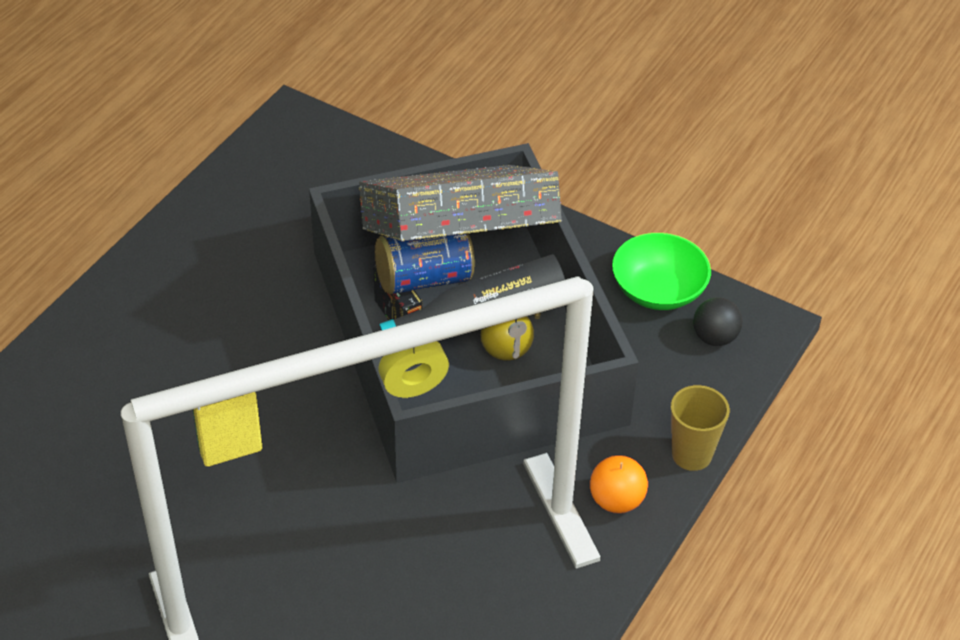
does the bowl located at (661,270) sit further than 3 feet away from the lens
Reply YES or NO.
YES

does the can located at (423,262) sit further than 4 feet away from the lens
Reply YES or NO.
YES

does pixel (690,431) sit further than 10 feet away from the lens
Reply YES or NO.
NO

